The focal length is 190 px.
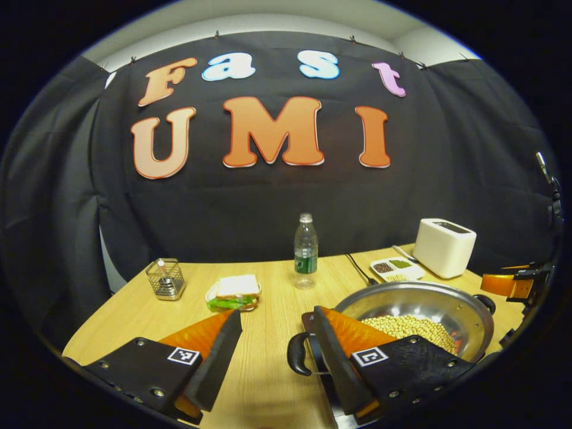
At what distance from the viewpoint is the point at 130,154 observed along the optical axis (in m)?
0.58

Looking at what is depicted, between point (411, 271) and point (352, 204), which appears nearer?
point (411, 271)

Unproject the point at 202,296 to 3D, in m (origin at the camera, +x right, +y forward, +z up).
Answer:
(-0.221, 0.432, -0.250)

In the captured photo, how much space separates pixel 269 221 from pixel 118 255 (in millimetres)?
748

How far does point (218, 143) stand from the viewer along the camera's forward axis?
621 mm

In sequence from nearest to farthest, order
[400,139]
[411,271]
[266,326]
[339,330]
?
[339,330] → [266,326] → [411,271] → [400,139]

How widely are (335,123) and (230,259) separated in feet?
2.39

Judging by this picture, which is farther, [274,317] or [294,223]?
[294,223]

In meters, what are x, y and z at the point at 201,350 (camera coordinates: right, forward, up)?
(-0.041, 0.064, -0.077)

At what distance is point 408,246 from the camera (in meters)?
0.68

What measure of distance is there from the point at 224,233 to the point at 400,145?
0.82 m

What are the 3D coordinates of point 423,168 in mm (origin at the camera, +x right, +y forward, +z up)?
(600, 644, 227)

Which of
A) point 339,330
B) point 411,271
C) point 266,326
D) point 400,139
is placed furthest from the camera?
point 400,139

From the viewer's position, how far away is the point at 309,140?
62.4 cm

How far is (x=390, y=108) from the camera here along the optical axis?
0.57 metres

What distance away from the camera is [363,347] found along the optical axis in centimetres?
6.8

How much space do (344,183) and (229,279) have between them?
53.1cm

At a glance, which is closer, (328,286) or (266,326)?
(266,326)

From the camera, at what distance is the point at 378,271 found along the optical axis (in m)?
0.48

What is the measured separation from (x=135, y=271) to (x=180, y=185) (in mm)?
546

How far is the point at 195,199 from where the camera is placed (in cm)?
66.5

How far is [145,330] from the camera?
0.26 metres

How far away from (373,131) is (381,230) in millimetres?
450
